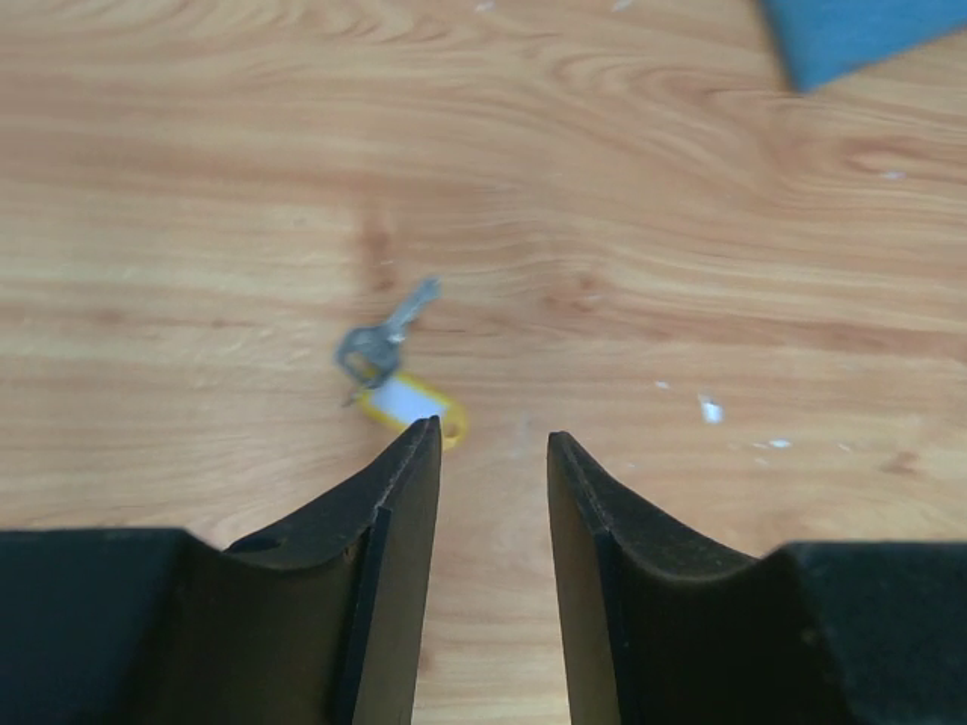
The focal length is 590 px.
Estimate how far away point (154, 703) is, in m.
0.03
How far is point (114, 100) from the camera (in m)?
0.22
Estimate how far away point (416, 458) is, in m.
0.12
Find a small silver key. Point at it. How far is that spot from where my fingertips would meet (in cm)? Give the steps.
Where the fingertips would meet: pixel (489, 441), depth ≈ 14.9 cm
Small silver key: pixel (367, 354), depth ≈ 24.1 cm
Ahead = object depth - fingertip depth = 24.1 - 14.9 = 9.2 cm
Right of the fingertips ≈ -5.0 cm
Down from the fingertips ≈ -2.4 cm
Distance = √(ahead² + right² + down²) = √(9.2² + (-5.0)² + (-2.4)²) = 10.7 cm
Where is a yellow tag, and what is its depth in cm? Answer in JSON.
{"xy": [401, 401], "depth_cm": 24.3}
